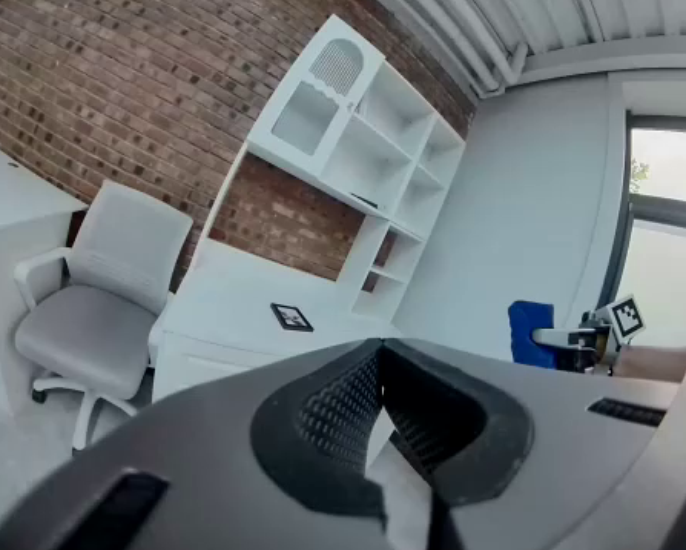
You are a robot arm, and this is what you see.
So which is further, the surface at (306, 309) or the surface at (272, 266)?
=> the surface at (272, 266)
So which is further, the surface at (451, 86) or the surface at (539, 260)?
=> the surface at (451, 86)
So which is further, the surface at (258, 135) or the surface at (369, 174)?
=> the surface at (369, 174)
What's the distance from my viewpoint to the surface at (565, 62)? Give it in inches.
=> 26.3 inches
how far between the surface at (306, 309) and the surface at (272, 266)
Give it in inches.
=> 12.1 inches
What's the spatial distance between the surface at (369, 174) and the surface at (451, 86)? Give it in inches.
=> 42.5 inches
